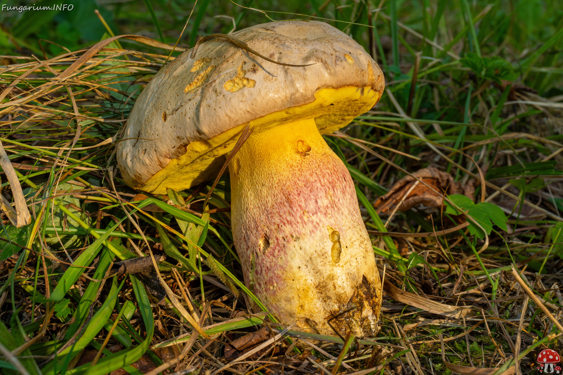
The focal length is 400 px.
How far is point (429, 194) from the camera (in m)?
0.222
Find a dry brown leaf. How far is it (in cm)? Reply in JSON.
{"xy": [422, 190], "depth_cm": 22.5}
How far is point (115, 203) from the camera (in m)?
0.191
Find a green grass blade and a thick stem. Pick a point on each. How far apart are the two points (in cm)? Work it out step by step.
Green grass blade: pixel (89, 292), depth ≈ 15.6 cm
Thick stem: pixel (303, 231), depth ≈ 15.9 cm
Difference in the image plane ≈ 8.6 cm
Depth difference = 15.9 - 15.6 = 0.3 cm
Straight-line distance = √(difference in the image plane² + depth difference²) = √(8.6² + 0.3²) = 8.6 cm
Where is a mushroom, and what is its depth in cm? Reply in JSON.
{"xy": [273, 162], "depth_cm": 16.8}
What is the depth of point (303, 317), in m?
0.158
